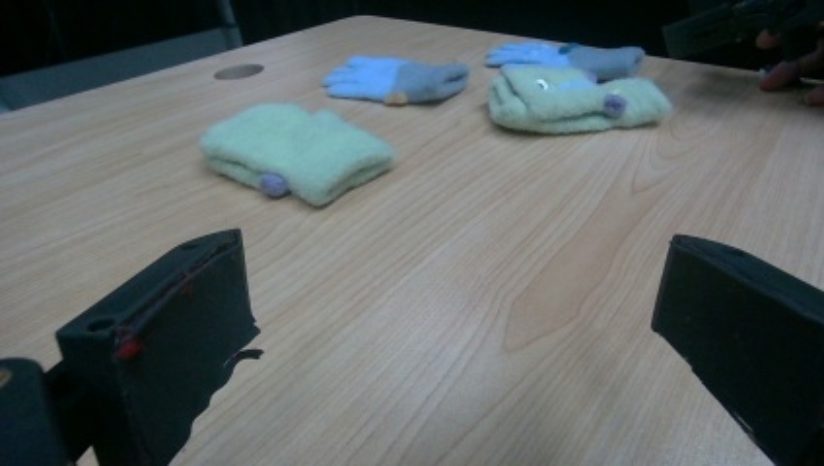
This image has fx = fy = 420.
the plain pale green mitten located at (284,150) real-world length: 11.2 centimeters
larger camera distance the plain pale green mitten located at (284,150) or the blue glove located at (387,80): the blue glove
3D dist the plain pale green mitten located at (284,150) to the blue glove located at (387,80): 14.5 centimeters
